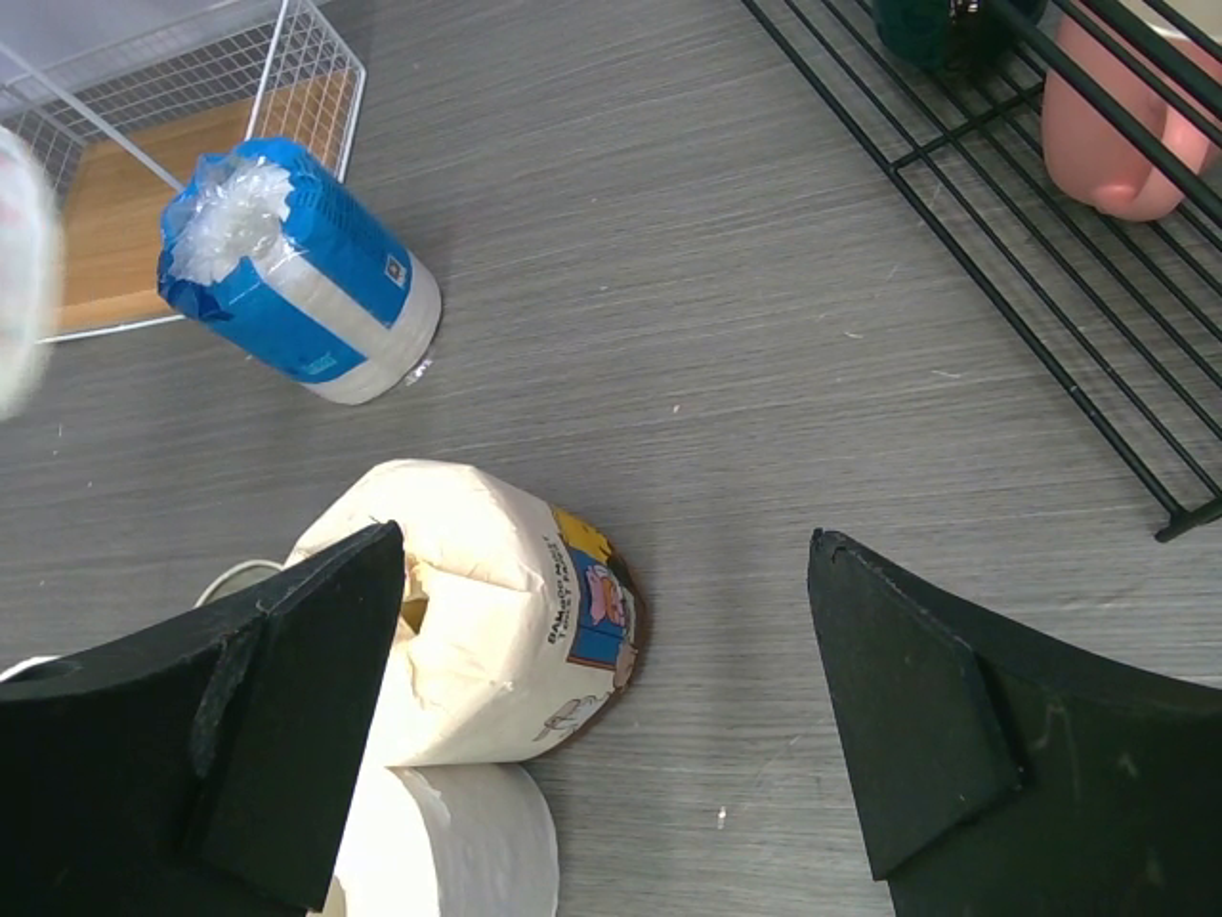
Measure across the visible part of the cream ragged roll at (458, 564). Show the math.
Physical span: about 13.3 cm
Opposite edges: (418, 460), (532, 754)
Span in the image = sqrt((532 - 418)^2 + (754 - 460)^2) = 315 px
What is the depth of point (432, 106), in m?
0.533
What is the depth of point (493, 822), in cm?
29.5
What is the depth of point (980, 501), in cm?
32.5
